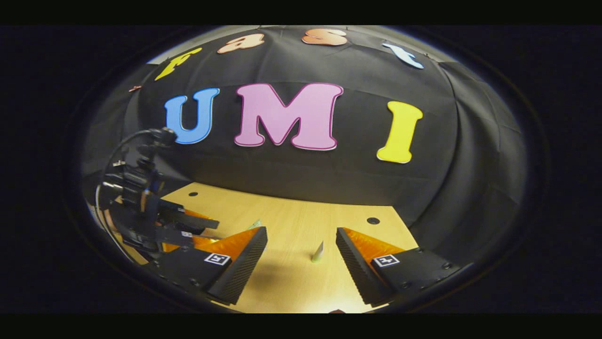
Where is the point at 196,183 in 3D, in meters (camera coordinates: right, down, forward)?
(-0.646, 0.021, 0.689)

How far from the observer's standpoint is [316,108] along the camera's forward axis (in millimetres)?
404

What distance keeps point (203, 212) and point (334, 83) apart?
75.7 centimetres

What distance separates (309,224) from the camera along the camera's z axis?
1.707ft

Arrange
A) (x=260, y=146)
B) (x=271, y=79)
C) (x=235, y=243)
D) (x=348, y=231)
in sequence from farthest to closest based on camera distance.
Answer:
(x=260, y=146), (x=271, y=79), (x=348, y=231), (x=235, y=243)

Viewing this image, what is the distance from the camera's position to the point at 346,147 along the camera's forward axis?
474 mm

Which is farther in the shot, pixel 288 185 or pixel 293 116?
pixel 288 185

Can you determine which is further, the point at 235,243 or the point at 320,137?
the point at 320,137

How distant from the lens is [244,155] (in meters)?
0.530

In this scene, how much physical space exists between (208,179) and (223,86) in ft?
1.733

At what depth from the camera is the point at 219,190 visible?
2.141ft

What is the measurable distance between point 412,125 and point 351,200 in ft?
1.563

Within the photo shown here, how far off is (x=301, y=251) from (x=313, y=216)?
0.198 meters

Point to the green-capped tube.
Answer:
(318, 252)

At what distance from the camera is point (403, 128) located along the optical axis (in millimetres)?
389

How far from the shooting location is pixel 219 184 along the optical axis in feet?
2.107

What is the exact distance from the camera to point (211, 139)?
19.32 inches

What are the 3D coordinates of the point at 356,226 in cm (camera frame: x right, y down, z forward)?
(22.0, 20.5, 50.9)
